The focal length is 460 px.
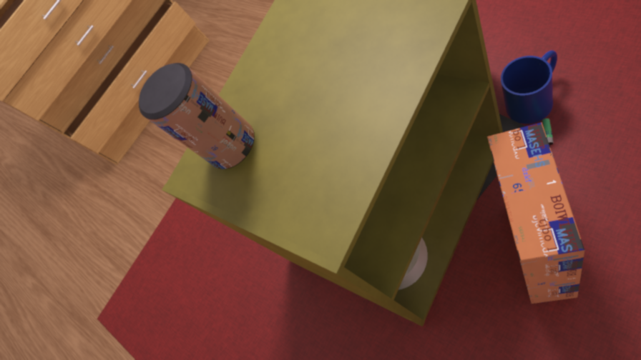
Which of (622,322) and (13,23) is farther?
(13,23)

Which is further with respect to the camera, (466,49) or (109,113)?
(109,113)

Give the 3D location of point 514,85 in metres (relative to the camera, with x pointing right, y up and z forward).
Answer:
(0.324, 0.158, 0.771)

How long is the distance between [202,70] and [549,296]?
7.154 ft

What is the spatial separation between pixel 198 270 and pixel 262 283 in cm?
15.8

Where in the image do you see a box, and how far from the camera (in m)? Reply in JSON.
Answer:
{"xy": [539, 213], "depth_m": 0.474}

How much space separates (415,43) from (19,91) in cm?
189.7

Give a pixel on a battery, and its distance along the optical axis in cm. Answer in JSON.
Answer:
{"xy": [548, 131], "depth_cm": 72.9}

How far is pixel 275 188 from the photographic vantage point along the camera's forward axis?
501 mm

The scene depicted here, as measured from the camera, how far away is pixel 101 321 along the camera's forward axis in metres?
0.979

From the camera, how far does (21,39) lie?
1.767 m

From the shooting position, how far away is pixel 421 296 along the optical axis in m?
0.708

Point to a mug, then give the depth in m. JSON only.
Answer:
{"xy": [526, 81], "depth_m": 0.768}

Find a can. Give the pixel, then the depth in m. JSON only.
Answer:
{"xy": [196, 116], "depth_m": 0.459}

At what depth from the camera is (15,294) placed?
92.03 inches

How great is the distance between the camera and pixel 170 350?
875mm

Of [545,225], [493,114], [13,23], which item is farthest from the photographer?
[13,23]

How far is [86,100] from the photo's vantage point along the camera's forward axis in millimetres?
2159

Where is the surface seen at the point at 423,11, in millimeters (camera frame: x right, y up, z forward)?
(115, 188, 514)

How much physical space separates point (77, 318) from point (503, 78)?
2.091m

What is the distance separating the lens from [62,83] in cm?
196.3
